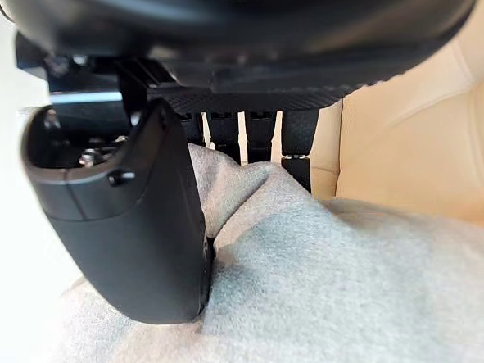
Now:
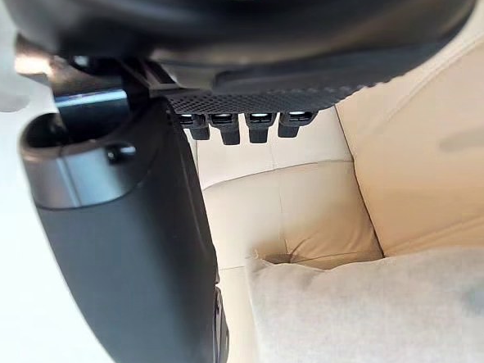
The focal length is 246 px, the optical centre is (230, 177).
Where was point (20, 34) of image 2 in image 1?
on the gripper
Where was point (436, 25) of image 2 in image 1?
on the gripper
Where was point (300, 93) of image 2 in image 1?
on the gripper
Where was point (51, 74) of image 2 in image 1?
moved
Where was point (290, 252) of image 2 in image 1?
hidden
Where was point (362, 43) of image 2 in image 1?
on the gripper
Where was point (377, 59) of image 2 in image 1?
on the gripper
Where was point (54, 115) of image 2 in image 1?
on the gripper
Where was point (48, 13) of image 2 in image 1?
on the gripper
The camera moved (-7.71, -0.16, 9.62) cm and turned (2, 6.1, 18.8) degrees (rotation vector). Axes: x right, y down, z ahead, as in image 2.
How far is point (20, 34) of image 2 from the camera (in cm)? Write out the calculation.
In image 1: it moves with the camera, so can't triangulate
Depth by eye ≈ 5.0 cm
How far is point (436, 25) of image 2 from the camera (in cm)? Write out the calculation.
In image 1: it moves with the camera, so can't triangulate
Depth by eye ≈ 4.5 cm
